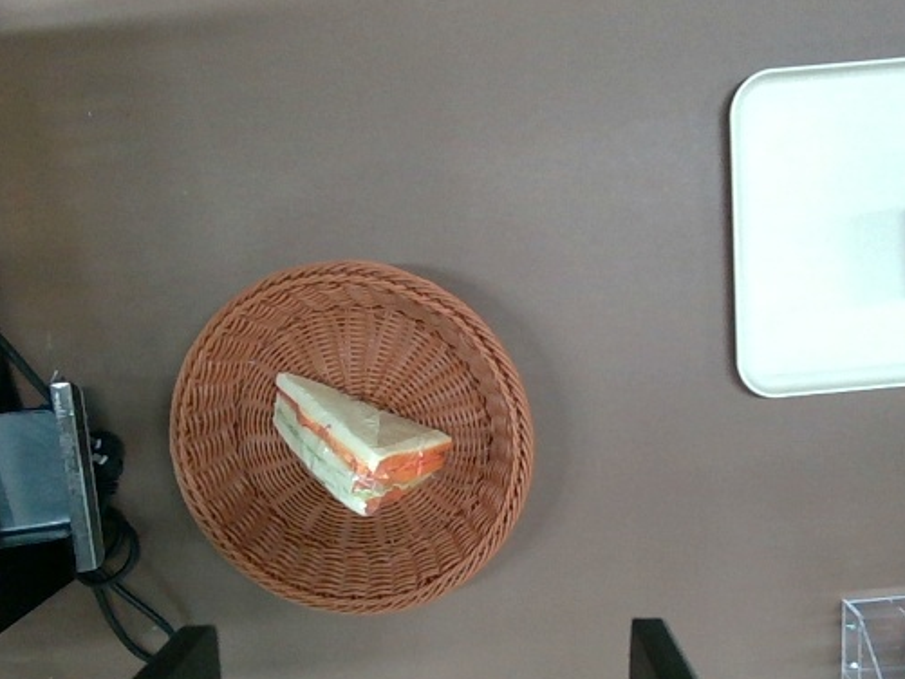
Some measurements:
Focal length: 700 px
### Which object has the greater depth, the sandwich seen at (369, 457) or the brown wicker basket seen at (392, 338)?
The brown wicker basket.

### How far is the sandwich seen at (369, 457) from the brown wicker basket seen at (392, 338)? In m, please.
0.132 meters.

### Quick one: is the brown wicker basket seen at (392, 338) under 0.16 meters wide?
No.

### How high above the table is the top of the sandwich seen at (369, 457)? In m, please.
0.131 meters.

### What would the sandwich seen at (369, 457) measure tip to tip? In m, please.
0.132 meters.

